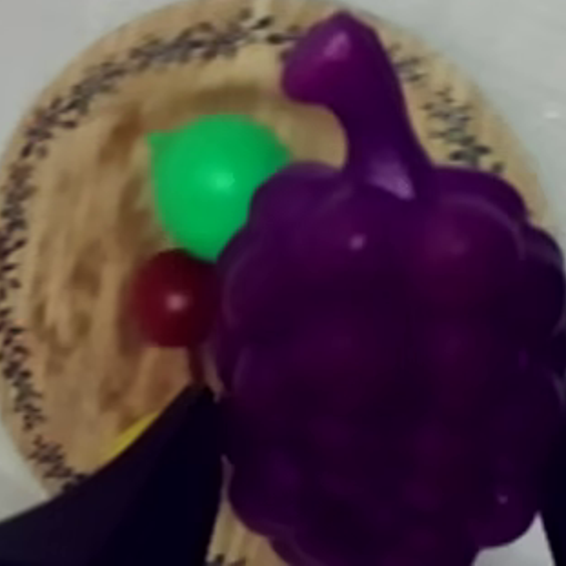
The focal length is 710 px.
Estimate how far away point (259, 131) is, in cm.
31.3
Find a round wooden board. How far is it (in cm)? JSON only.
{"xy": [42, 264], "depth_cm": 37.4}
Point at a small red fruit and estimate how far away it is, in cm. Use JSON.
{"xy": [173, 299], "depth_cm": 31.7}
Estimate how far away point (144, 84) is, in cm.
36.5
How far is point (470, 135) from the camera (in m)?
0.330
